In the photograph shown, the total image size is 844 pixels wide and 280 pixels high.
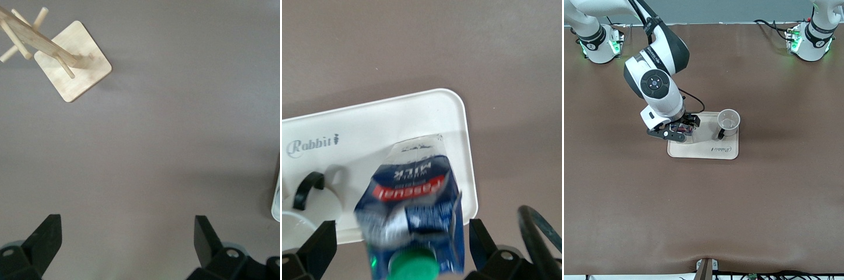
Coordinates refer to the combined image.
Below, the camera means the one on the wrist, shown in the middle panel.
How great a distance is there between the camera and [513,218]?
0.38m

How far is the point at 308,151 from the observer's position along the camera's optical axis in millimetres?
343

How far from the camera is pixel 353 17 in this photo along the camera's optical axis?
0.969ft

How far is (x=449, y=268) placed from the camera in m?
0.15

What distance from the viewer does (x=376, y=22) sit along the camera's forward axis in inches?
11.69

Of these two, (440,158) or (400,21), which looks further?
(400,21)

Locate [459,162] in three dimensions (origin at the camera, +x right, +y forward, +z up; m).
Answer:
(0.056, 0.345, -0.034)

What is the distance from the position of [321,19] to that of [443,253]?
0.32 m

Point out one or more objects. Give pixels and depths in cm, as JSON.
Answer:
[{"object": "milk", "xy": [414, 216], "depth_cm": 15.5}]

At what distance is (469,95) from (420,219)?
217 millimetres

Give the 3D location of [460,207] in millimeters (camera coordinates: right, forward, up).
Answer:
(33, 194, -58)

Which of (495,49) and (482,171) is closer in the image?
(495,49)

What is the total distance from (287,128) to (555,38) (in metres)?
0.40

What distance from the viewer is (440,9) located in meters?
0.29

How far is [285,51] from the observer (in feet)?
1.01

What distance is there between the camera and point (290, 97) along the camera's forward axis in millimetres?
324

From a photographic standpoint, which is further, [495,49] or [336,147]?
[336,147]

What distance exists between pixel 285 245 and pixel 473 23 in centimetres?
38.3
